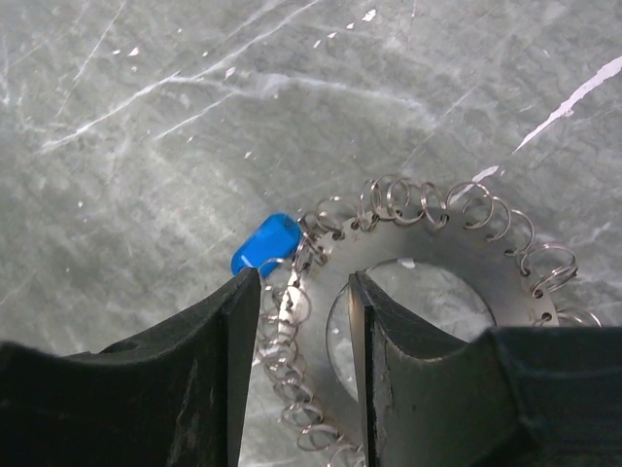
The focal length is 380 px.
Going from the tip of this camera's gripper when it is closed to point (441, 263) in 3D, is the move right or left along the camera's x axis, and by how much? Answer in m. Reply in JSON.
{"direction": "right", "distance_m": 0.065}

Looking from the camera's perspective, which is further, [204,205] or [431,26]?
[204,205]

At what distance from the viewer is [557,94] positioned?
7.02 inches

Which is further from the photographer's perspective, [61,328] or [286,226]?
[61,328]

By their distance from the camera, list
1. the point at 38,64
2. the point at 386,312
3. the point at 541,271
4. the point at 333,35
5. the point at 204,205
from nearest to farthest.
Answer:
the point at 386,312 → the point at 541,271 → the point at 333,35 → the point at 204,205 → the point at 38,64

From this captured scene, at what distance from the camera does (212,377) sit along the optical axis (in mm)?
79

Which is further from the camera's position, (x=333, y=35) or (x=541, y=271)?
(x=333, y=35)

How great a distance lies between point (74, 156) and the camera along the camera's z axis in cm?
24.7

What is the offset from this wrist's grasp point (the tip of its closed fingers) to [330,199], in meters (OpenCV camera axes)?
(0.010, -0.033, 0.057)

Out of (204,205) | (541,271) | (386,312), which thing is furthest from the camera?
(204,205)

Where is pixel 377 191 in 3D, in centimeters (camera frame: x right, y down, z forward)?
(3.1, -2.1, 20.0)

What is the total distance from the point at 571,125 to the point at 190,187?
0.202 metres

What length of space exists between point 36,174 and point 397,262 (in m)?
0.245

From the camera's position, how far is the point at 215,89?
8.71 inches

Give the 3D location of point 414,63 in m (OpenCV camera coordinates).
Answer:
(0.049, -0.085, 0.194)

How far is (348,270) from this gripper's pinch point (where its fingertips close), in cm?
5.8

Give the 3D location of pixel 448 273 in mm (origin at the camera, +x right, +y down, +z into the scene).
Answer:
(66, 22, 193)

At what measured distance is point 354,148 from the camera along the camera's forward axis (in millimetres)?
202

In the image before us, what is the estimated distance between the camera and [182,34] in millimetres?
225

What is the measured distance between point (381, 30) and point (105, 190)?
0.626ft

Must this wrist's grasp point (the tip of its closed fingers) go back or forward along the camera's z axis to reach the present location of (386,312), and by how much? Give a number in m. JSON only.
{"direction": "back", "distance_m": 0.053}

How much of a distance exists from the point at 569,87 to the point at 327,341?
0.174m

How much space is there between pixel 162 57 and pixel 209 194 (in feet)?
0.290

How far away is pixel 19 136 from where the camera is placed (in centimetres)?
25.8

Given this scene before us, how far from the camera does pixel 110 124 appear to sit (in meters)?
0.240

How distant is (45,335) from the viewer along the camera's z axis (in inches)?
10.13

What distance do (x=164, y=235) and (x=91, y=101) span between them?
10.1 centimetres
